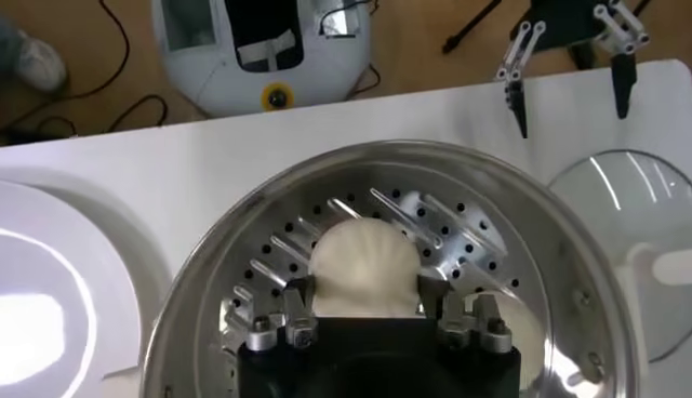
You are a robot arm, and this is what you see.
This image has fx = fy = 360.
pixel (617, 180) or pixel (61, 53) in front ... pixel (617, 180)
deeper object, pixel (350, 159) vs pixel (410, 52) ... pixel (410, 52)
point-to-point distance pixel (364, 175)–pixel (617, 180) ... 40.8 cm
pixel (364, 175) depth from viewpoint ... 27.3 cm
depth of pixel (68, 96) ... 108.1 cm
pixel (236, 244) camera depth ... 25.1 cm
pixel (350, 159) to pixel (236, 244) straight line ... 10.6 cm
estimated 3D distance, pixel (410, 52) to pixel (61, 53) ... 110.3 cm
